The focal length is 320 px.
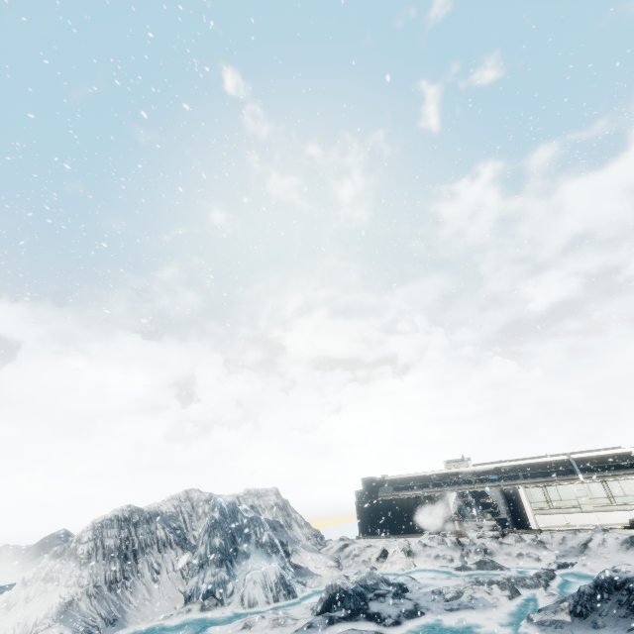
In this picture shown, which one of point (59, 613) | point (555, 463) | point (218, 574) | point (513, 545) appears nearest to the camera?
point (59, 613)

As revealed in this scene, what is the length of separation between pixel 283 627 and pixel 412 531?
17.5 metres

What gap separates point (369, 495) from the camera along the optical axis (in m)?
30.3

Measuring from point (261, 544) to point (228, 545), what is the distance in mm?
2537

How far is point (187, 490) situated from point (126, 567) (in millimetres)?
8602

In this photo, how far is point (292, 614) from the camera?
569 inches

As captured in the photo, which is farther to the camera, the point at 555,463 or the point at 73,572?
the point at 555,463

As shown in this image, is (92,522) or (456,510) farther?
(456,510)

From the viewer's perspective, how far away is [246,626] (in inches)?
528

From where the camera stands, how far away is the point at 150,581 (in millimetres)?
18188

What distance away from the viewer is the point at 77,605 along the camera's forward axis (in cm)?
1493

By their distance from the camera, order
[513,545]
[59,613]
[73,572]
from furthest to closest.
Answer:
[513,545], [73,572], [59,613]

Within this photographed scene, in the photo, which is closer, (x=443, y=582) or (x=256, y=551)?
(x=443, y=582)

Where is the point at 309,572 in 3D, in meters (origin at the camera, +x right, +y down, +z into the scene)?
(-0.50, 17.09, 21.23)

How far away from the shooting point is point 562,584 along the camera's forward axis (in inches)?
601

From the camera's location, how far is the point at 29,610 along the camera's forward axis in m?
14.8

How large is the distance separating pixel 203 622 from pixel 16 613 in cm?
877

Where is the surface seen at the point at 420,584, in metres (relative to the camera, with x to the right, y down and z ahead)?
(5.45, 14.12, 16.70)

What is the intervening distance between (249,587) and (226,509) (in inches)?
311

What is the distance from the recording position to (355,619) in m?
13.0

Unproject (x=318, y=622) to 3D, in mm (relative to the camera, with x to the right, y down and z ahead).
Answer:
(60, 12375, 12836)

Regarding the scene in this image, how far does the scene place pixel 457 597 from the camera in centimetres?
1398

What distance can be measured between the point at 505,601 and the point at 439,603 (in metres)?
2.72
